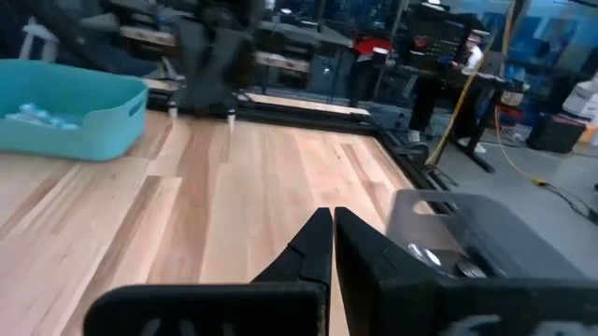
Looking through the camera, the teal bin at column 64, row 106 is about 0.5 m away.
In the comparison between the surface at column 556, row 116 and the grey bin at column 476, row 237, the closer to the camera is the grey bin at column 476, row 237.
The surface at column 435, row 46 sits 2.1 m from the camera.
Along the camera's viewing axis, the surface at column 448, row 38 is 2.1 m out.
